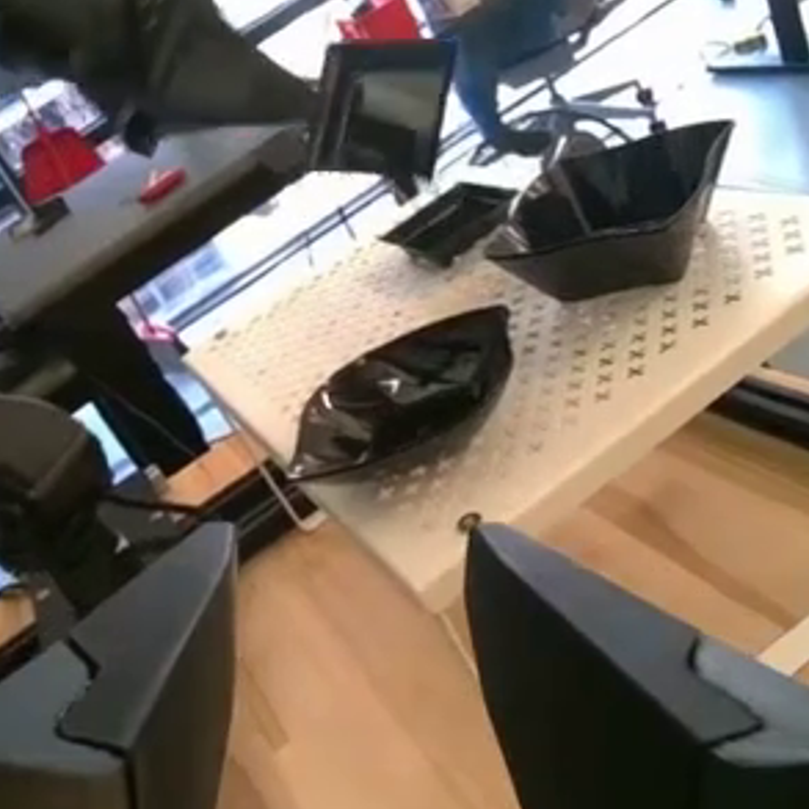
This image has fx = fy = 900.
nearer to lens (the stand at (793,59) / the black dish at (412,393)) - the black dish
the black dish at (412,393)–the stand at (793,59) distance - 127.5 inches
